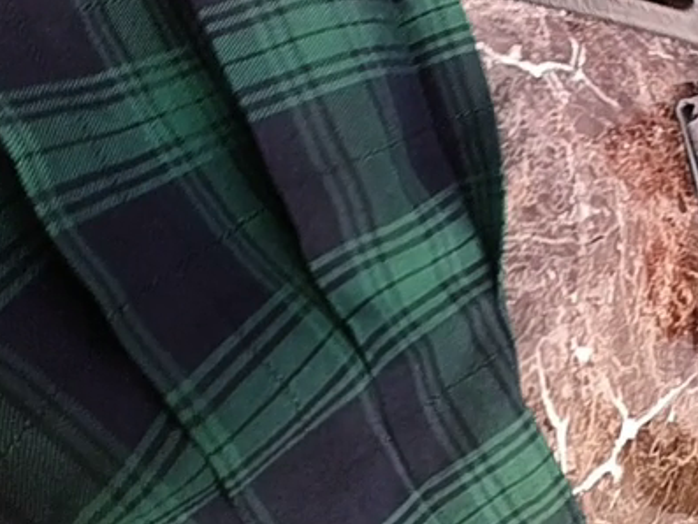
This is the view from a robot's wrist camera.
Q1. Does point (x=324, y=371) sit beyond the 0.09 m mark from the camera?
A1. Yes

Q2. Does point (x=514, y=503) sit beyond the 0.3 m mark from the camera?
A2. No

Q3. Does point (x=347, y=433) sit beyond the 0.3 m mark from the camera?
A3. No

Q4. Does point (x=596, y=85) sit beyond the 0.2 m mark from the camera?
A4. Yes

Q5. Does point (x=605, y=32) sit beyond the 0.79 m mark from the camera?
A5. No

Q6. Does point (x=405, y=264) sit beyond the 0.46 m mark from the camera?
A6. No

